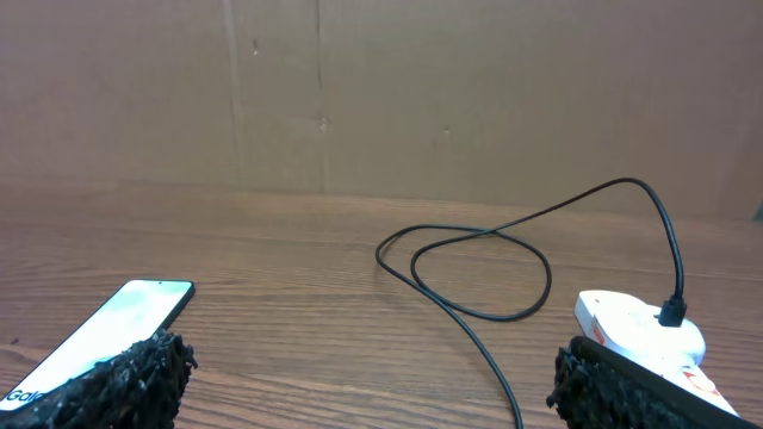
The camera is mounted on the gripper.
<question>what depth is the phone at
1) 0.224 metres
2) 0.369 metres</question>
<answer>2)</answer>
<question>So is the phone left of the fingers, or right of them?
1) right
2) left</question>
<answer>2)</answer>
